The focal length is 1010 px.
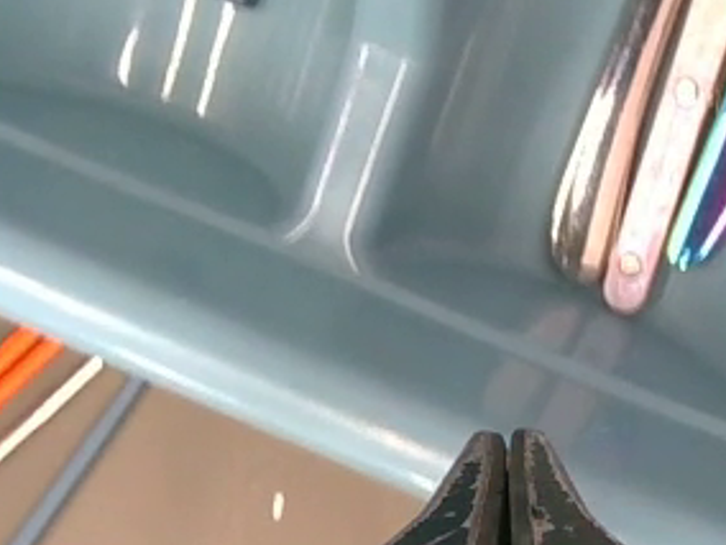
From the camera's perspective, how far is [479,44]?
0.248m

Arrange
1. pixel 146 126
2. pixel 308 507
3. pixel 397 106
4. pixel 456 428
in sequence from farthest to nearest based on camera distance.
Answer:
pixel 308 507
pixel 146 126
pixel 397 106
pixel 456 428

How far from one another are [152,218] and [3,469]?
14.7 cm

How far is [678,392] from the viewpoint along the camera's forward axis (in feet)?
0.728

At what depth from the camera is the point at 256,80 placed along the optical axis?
28.2 centimetres

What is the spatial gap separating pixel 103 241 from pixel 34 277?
1.5 centimetres

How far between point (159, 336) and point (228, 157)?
3.29 inches

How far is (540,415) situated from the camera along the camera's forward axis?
7.82 inches

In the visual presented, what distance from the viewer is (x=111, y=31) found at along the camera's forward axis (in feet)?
0.940

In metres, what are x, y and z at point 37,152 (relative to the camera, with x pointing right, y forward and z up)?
(-0.073, 0.246, 0.027)

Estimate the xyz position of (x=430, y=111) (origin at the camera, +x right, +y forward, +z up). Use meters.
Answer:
(0.016, 0.234, 0.037)

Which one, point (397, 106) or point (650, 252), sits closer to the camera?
point (397, 106)

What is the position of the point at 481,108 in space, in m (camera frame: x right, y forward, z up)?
(0.031, 0.255, 0.041)

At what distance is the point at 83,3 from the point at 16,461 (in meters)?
0.145

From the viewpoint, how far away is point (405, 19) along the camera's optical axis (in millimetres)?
213

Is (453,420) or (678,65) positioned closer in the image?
(453,420)

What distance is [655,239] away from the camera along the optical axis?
25.0cm

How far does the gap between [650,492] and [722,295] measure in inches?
3.26

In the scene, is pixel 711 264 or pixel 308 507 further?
pixel 308 507

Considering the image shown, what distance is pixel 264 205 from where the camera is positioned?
0.827 ft

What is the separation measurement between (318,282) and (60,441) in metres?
0.144

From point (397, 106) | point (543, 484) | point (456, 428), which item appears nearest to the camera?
point (543, 484)

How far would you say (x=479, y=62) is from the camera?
0.250 metres
